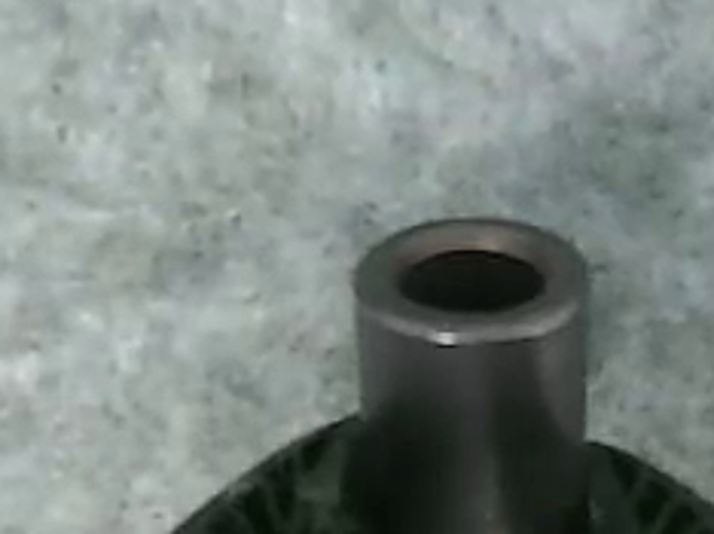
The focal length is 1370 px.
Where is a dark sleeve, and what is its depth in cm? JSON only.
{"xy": [468, 401], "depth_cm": 10.6}
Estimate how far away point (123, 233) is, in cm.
13.3
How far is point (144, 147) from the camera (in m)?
0.133
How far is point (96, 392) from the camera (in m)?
0.134
